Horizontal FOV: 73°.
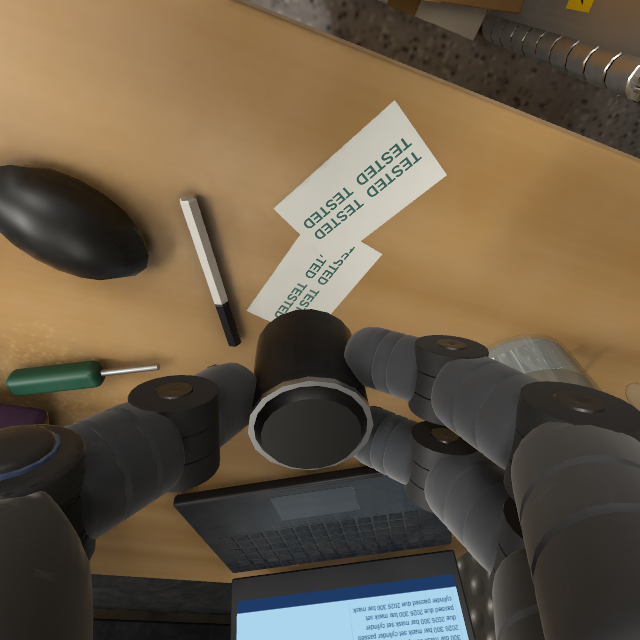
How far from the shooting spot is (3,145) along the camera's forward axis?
256 millimetres

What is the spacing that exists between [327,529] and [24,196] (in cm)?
51.1

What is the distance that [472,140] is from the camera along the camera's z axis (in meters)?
0.268

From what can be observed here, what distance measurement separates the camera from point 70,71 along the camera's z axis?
23.3cm

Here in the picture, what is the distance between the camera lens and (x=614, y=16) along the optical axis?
0.503 meters

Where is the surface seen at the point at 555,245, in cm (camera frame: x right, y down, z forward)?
(17.6, -5.6, 32.1)

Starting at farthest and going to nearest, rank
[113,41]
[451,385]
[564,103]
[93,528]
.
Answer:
[564,103], [113,41], [451,385], [93,528]

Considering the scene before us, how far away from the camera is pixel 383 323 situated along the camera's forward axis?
0.363 meters

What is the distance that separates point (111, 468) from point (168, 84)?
0.733 feet

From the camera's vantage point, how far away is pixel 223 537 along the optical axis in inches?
22.52

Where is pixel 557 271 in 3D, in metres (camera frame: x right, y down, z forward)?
(0.186, -0.038, 0.337)

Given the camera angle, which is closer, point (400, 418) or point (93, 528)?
point (93, 528)

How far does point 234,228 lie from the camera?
0.299 meters

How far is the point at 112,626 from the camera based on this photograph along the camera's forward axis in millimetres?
1287

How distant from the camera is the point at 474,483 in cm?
11.5

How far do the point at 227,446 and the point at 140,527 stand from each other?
22.8 cm

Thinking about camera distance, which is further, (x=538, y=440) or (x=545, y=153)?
(x=545, y=153)

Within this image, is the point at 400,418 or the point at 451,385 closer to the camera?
the point at 451,385

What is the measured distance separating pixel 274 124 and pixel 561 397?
8.90 inches

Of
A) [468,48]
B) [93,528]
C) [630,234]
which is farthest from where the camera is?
[468,48]

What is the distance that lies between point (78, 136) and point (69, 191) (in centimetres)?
3.3

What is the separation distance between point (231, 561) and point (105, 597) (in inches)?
37.58

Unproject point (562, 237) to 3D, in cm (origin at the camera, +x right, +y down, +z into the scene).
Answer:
(17.9, -6.1, 31.7)
